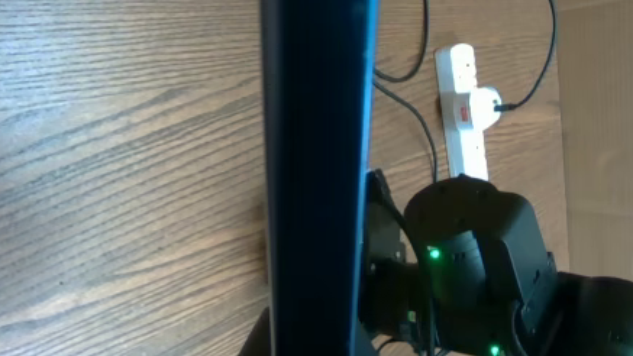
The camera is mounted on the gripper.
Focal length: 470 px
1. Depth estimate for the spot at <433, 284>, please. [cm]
approximately 28.2 cm
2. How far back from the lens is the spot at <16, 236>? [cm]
approximately 28.7 cm
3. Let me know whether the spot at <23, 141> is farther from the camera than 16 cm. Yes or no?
yes
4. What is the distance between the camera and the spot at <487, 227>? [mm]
approximately 251 mm
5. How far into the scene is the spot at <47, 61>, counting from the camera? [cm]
approximately 29.3 cm
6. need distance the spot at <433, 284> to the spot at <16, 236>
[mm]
approximately 255 mm
